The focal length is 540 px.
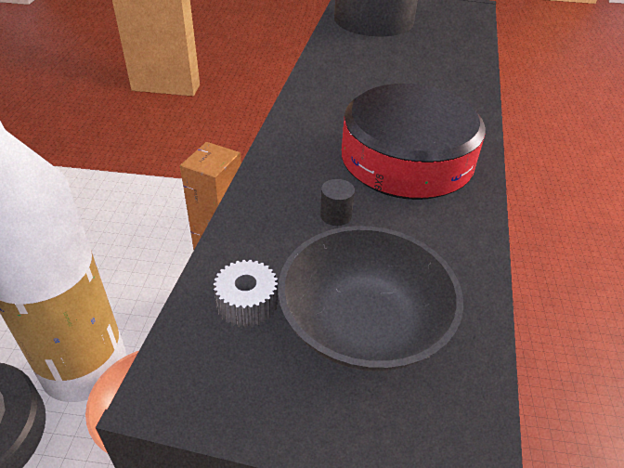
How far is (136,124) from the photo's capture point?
6.686 feet

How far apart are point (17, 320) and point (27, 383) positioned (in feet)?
0.33

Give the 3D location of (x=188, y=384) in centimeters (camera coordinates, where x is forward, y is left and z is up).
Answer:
(23.0, 5.2, -6.4)

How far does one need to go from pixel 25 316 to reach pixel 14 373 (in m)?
0.12

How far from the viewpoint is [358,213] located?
31.5 centimetres

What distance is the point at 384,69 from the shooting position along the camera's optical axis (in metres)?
0.45

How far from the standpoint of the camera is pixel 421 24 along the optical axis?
20.32 inches

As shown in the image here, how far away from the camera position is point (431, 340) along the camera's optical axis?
23.5 centimetres

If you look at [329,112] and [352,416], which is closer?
[352,416]

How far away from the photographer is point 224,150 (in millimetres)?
514

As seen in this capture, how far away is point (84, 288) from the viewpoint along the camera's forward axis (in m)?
0.47

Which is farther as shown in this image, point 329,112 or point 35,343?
point 35,343

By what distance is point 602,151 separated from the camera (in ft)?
6.59

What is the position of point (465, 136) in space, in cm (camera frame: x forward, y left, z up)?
(31.3, -8.8, 5.6)

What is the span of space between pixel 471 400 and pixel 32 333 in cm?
39.0

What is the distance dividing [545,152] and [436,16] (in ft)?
5.36
